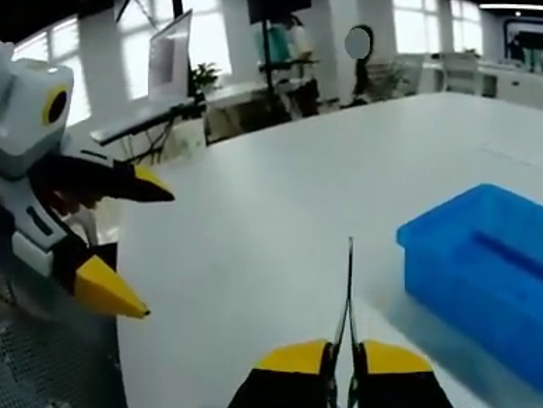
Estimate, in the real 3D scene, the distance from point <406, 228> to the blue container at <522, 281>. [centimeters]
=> 11 centimeters
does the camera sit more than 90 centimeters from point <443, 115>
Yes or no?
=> no
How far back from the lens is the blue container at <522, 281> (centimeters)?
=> 16 centimeters
